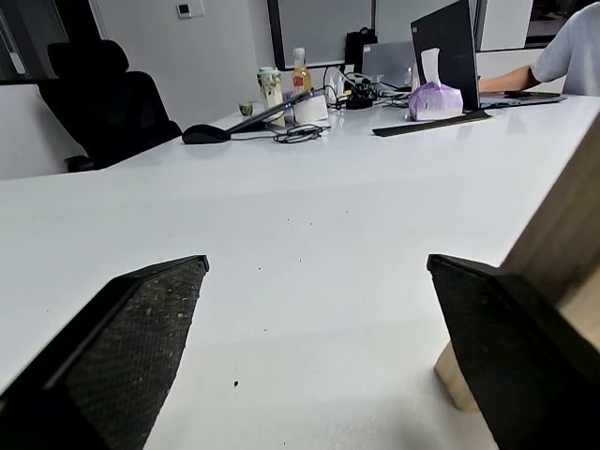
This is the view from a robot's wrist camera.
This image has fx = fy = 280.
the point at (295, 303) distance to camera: 15.8 cm.
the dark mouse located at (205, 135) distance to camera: 59.4 cm.
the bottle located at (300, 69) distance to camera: 89.5 cm.
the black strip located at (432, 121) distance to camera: 58.2 cm.
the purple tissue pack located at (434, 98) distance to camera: 59.2 cm.
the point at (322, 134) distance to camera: 58.6 cm.
